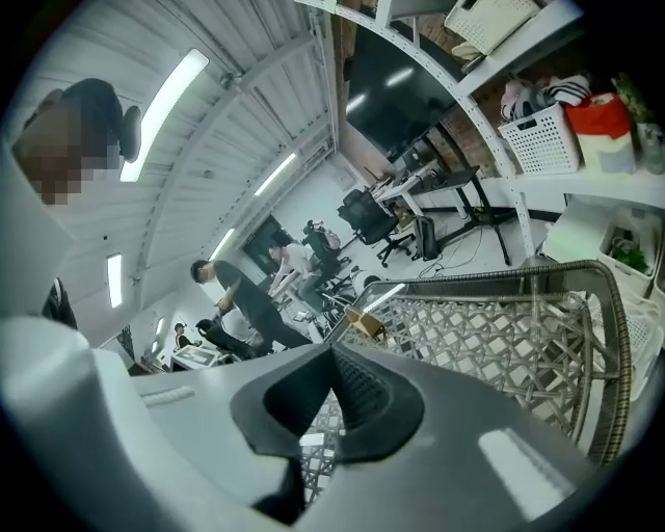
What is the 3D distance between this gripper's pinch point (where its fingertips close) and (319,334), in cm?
128.8

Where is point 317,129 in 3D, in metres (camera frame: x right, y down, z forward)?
(-0.328, -2.944, 2.747)

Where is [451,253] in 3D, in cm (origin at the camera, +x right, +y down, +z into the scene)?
(113.4, -12.0, 128.4)

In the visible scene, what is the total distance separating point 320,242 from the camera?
224.1cm

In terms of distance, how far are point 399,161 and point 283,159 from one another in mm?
2569

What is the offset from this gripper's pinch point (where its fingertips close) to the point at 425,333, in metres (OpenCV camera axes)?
(0.194, 0.083, 0.168)

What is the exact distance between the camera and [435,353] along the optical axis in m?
0.226

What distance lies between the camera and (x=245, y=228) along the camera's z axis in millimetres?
4189

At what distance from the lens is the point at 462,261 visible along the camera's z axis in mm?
1099

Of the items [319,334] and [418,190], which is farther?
[418,190]

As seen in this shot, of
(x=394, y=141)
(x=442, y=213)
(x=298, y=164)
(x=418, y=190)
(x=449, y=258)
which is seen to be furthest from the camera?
(x=298, y=164)

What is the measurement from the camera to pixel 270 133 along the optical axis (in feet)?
7.134

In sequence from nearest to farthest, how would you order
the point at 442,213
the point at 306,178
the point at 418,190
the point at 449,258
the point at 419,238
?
1. the point at 449,258
2. the point at 419,238
3. the point at 442,213
4. the point at 418,190
5. the point at 306,178

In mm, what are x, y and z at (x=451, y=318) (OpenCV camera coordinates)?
(230, 103, 252)

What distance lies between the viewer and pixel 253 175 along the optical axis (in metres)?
2.899

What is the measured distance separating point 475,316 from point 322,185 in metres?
4.670

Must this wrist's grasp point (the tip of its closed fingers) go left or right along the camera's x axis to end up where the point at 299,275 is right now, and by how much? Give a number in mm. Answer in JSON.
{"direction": "left", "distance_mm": 465}

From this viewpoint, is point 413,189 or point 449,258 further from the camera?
point 413,189

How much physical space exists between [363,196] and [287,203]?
279.1cm

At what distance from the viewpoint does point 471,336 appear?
19.7cm

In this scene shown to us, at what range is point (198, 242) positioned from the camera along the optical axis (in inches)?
123.69

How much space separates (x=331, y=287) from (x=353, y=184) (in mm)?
3269

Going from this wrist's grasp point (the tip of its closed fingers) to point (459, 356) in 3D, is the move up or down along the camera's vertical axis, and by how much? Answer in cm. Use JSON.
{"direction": "down", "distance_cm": 9.4}

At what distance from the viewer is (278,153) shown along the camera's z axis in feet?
9.494

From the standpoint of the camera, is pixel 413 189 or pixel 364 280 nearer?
pixel 364 280

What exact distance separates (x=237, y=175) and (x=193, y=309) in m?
3.630

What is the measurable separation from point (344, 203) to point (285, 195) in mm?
2640
